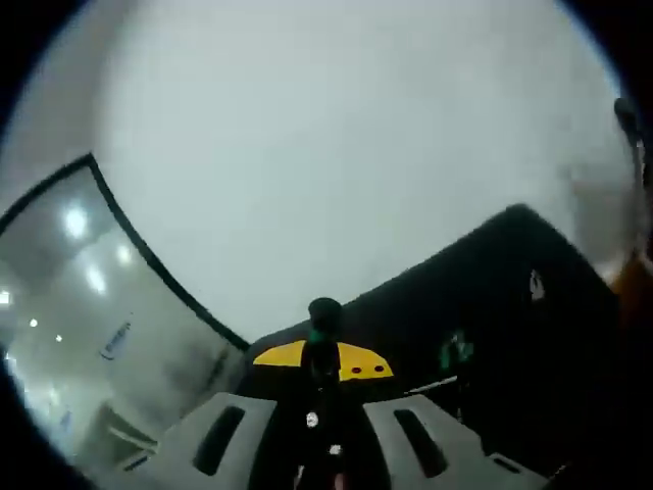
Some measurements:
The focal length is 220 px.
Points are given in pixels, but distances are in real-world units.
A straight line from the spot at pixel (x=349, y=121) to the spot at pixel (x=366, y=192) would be 15.2 centimetres long.
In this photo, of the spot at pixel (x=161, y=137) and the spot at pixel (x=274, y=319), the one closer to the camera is the spot at pixel (x=161, y=137).
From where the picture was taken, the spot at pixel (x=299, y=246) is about 56.7 centimetres away.
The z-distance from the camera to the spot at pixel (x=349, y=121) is 36.9 centimetres.
